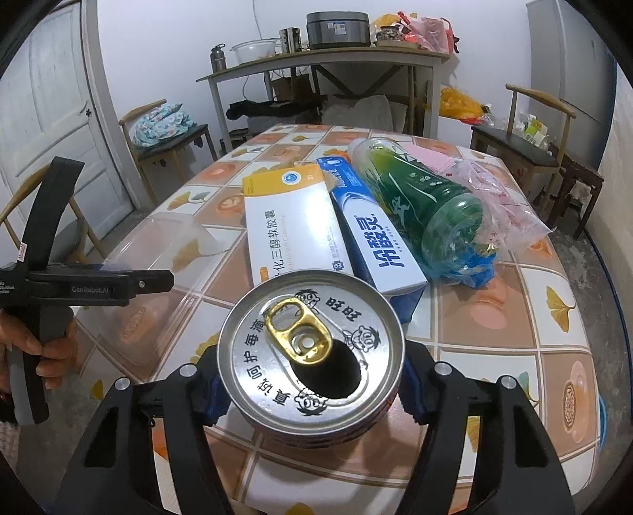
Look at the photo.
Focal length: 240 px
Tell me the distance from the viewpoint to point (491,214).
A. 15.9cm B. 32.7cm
A

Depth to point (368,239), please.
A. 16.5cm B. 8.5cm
A

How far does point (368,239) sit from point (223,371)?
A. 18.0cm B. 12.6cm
B

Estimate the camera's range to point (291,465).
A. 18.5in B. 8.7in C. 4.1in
C

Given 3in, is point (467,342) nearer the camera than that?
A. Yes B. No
B

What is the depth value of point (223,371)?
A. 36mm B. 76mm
B

